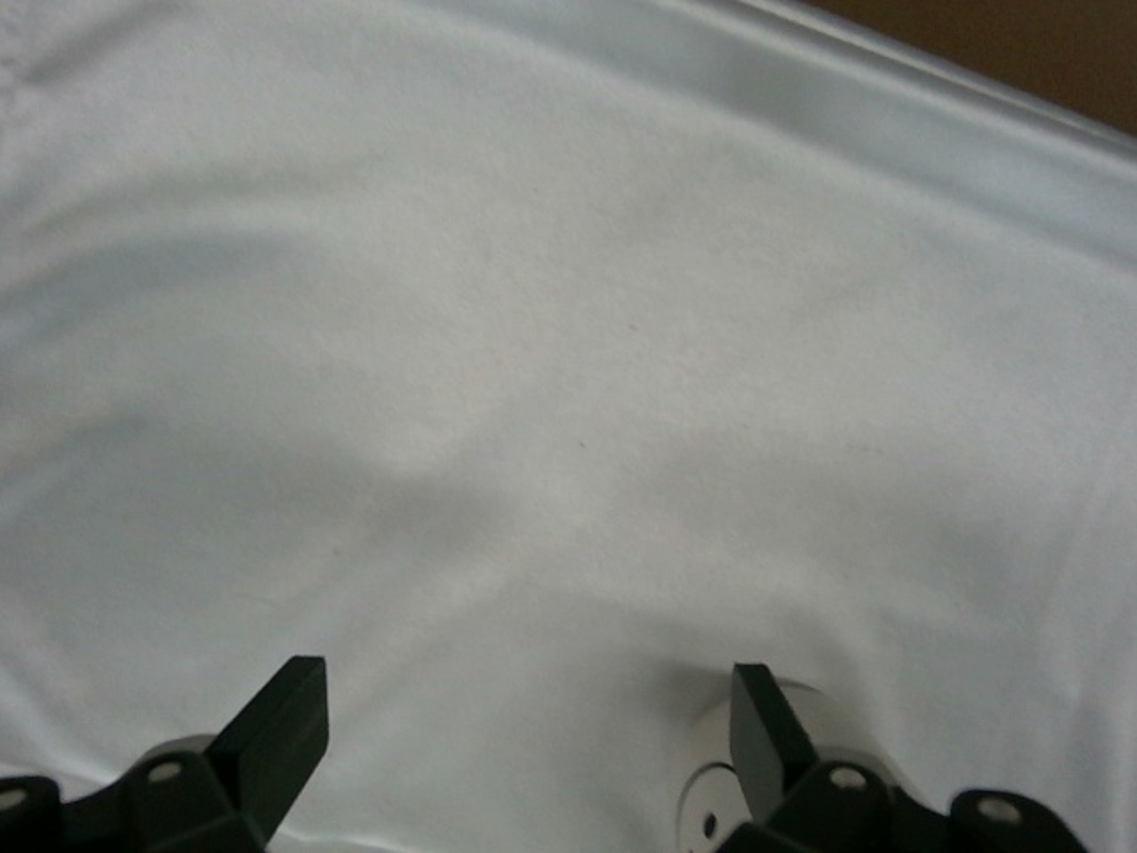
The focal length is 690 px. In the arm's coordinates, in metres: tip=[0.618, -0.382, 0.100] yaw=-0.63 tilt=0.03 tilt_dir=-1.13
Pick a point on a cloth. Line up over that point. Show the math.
Cloth: pixel (539, 363)
Where the gripper would land: (539, 567)
Offset right in the picture ≈ 0.002 m
Offset up in the picture ≈ 0.078 m
Picture right, in the arm's axes = (cos(yaw), sin(yaw)) = (cos(-0.63), sin(-0.63)) = (0.808, -0.589)
Picture up, in the arm's axes = (-sin(yaw), cos(yaw)) = (0.589, 0.808)
Move = offset right × picture right + offset up × picture up = 0.002 × (0.808, -0.589) + 0.078 × (0.589, 0.808) = (0.048, 0.062) m
New position = tip + move = (0.618, -0.382) + (0.048, 0.062) = (0.666, -0.320) m
Distance to move = √(0.048² + 0.062²) = 0.078 m
Lined up already (within 0.02 m)? 0.078 ≥ 0.02, so no
